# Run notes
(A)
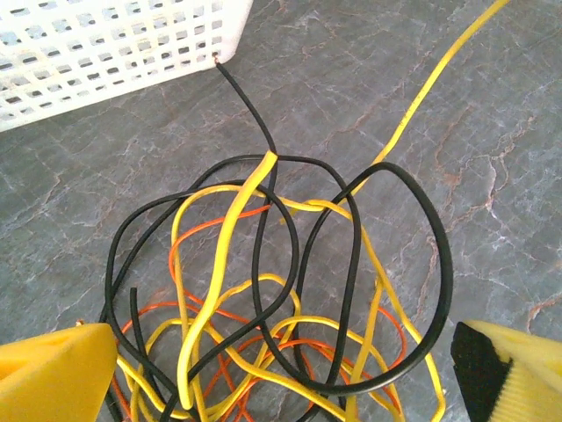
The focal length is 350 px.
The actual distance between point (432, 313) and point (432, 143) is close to 112 millimetres.
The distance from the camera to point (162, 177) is 208 millimetres.
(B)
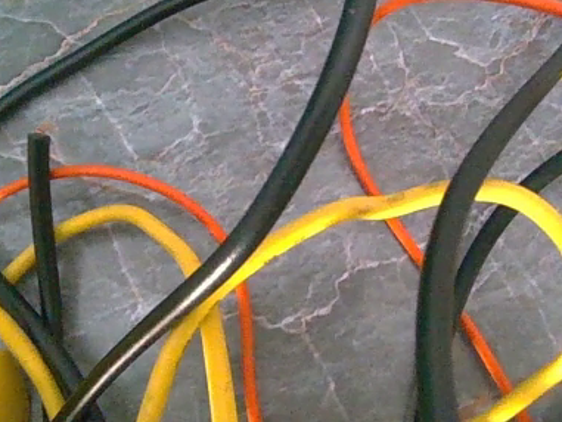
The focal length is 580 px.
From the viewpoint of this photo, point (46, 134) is 101 millimetres away.
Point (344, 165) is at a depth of 106 millimetres.
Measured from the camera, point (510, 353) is 99 millimetres away.
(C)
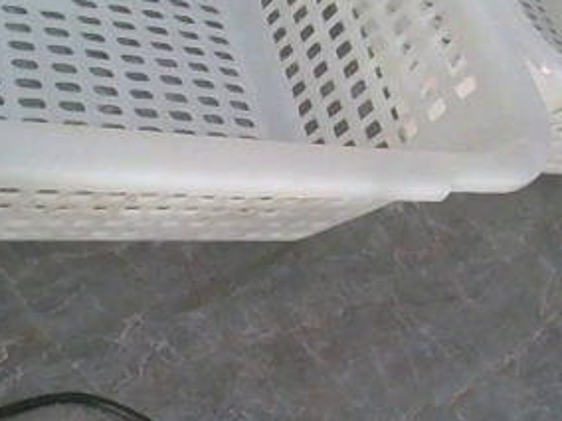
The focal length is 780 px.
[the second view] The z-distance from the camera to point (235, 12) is 112 millimetres.
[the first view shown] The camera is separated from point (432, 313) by 190 millimetres.
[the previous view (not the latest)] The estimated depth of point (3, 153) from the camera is 106 millimetres.
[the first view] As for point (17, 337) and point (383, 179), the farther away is point (383, 179).
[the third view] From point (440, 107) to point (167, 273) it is 121 millimetres.
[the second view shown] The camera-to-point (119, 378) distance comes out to 98 millimetres.
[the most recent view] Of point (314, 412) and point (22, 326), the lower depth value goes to point (22, 326).
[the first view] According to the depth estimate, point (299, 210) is 207 millimetres from the camera.
